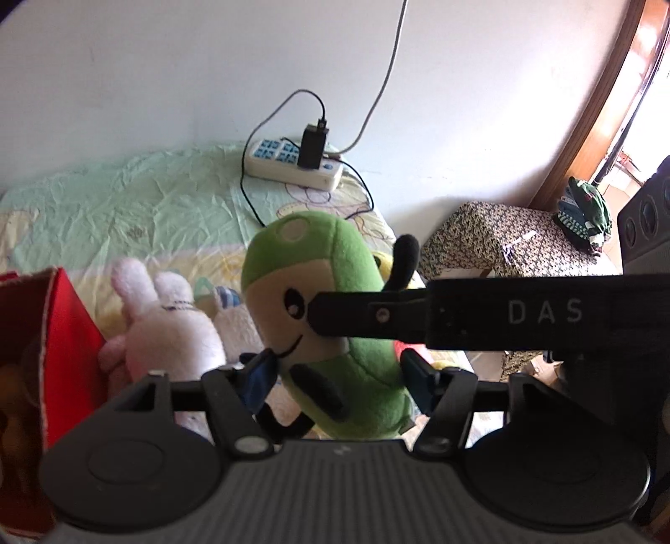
Operator: I'd like to know which is nearer the camera: the green plush at (356, 261) or the white rabbit plush at (168, 322).
(1) the green plush
(2) the white rabbit plush
Robot: (1) the green plush
Operator: Can you tell how far the spot at (546, 153) is from the camera?
(1) 15.3 centimeters
(2) 89.6 centimeters
(3) 49.7 centimeters
(4) 27.5 centimeters
Robot: (2) 89.6 centimeters
Operator: Could you figure out which of the spot at (281, 364) and the patterned cover at (503, 243) is farther away?
(1) the patterned cover at (503, 243)
(2) the spot at (281, 364)
Robot: (1) the patterned cover at (503, 243)
Operator: Give me the depth of the spot at (509, 168).
(1) 89.5 centimeters
(2) 55.3 centimeters
(3) 34.2 centimeters
Robot: (1) 89.5 centimeters
Operator: the spot at (413, 142) further than 30 centimeters from cam
(1) No
(2) Yes
Robot: (2) Yes
